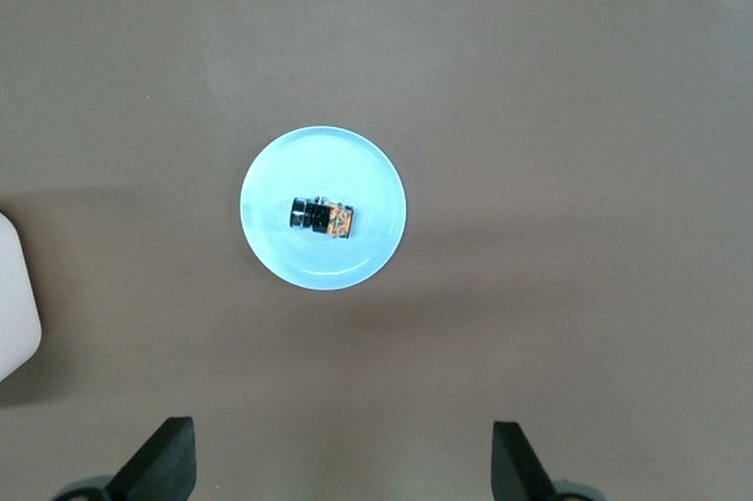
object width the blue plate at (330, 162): 185 millimeters
